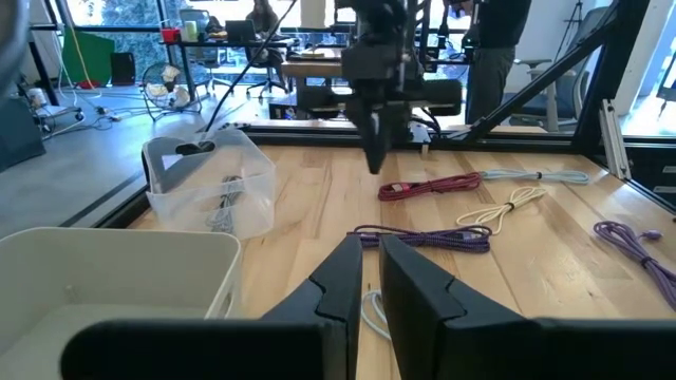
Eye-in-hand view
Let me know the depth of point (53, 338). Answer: 11.3 inches
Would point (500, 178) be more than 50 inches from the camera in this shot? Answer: no
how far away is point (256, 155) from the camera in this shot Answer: 18.3 inches
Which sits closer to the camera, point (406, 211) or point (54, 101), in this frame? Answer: point (406, 211)
